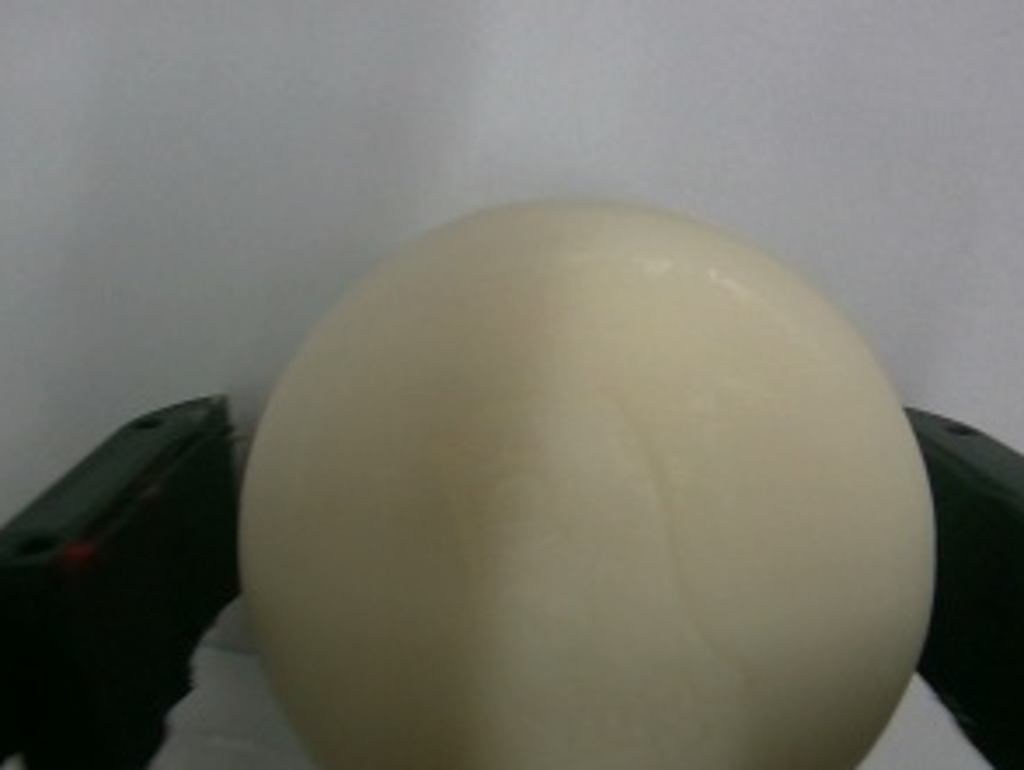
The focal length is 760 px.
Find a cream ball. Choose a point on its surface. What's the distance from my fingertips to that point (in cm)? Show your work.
Where the fingertips would meet: pixel (535, 468), depth ≈ 11.4 cm
Cream ball: pixel (586, 541), depth ≈ 6.2 cm
Ahead = object depth − fingertip depth = 6.2 − 11.4 = -5.2 cm
Right of the fingertips ≈ 0.0 cm
Down from the fingertips ≈ 0.3 cm
Distance = √(ahead² + right² + down²) = √((-5.2)² + 0.0² + 0.3²) = 5.2 cm
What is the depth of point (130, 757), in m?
0.066
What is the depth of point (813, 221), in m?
0.099
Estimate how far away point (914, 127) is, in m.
0.097
